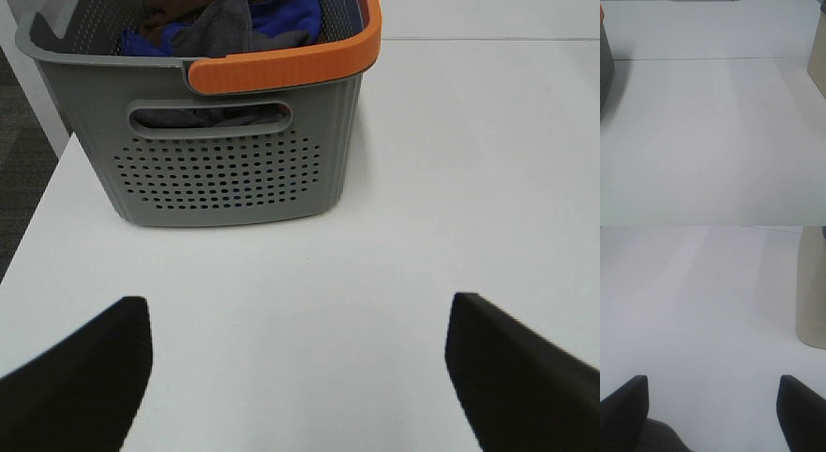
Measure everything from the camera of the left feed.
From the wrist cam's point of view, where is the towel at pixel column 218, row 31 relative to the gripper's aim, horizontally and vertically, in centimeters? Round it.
Left: 7 cm, up: 7 cm.
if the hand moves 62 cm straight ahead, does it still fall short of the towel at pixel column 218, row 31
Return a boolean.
False
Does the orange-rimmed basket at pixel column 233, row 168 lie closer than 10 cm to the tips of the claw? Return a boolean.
False
